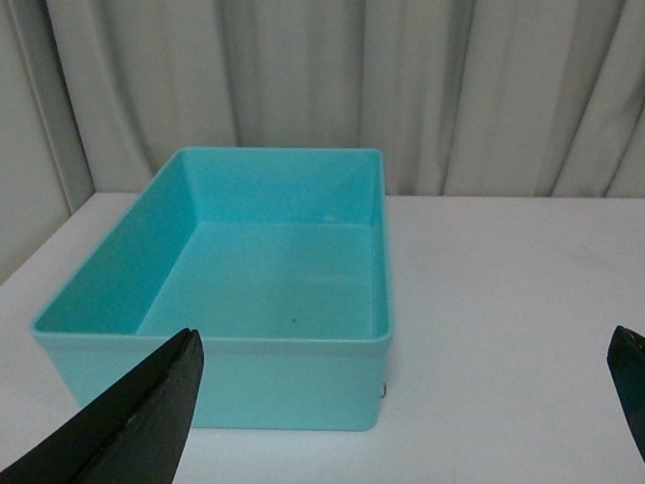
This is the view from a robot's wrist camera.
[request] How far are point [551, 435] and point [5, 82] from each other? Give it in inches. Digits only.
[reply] 24.3
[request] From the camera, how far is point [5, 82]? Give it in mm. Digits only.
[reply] 539
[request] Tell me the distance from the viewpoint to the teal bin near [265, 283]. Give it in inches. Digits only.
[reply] 20.7
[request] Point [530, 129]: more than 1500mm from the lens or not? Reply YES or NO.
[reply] NO
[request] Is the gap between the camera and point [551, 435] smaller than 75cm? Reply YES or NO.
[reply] YES
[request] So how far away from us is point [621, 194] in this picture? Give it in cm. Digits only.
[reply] 65.6
